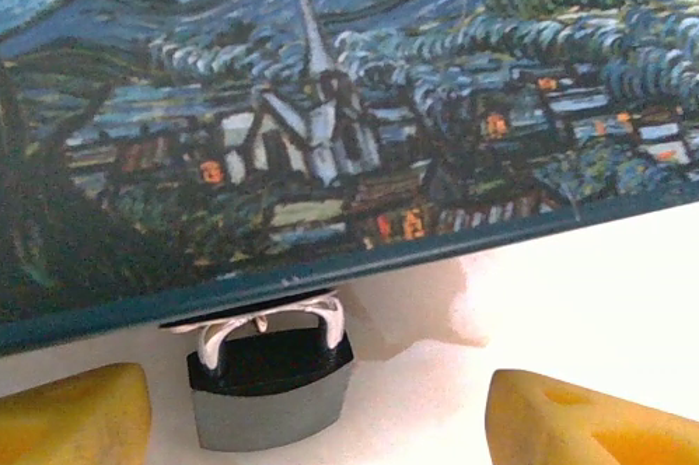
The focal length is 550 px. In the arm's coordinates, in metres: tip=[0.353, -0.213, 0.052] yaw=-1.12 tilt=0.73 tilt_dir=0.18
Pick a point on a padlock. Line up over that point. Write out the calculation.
Padlock: pixel (268, 378)
Going straight down, the gripper lands at: (319, 394)
Offset right in the image ≈ -0.009 m
Offset up in the image ≈ 0.003 m
Image right, in the arm's axes = (cos(yaw), sin(yaw)) = (cos(-1.12), sin(-1.12)) = (0.436, -0.900)
Image up, in the arm's axes = (-sin(yaw), cos(yaw)) = (0.900, 0.436)
Move = offset right · image right + offset up · image up = -0.009 · (0.436, -0.900) + 0.003 · (0.900, 0.436) = (-0.001, 0.009) m
Goal = tip + move = (0.353, -0.213) + (-0.001, 0.009) = (0.352, -0.204) m
Distance to move = √((-0.001)² + 0.009²) = 0.009 m
Lined up before the move (within 0.02 m)? 0.009 < 0.02, so yes
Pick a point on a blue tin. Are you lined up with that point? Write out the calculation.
Blue tin: pixel (338, 63)
Going straight down, the gripper lands at: (319, 394)
Offset right in the image ≈ -0.007 m, ignoring height (the point only appears right of the landing spot because of the viewpoint)
Offset up in the image ≈ 0.042 m
Image right, in the arm's axes = (cos(yaw), sin(yaw)) = (cos(-1.12), sin(-1.12)) = (0.436, -0.900)
Image up, in the arm's axes = (-sin(yaw), cos(yaw)) = (0.900, 0.436)
Move = offset right · image right + offset up · image up = -0.007 · (0.436, -0.900) + 0.042 · (0.900, 0.436) = (0.035, 0.025) m
Goal = tip + move = (0.353, -0.213) + (0.035, 0.025) = (0.388, -0.188) m
Distance to move = √(0.035² + 0.025²) = 0.043 m
Lined up (within 0.02 m)? 0.043 ≥ 0.02, so no
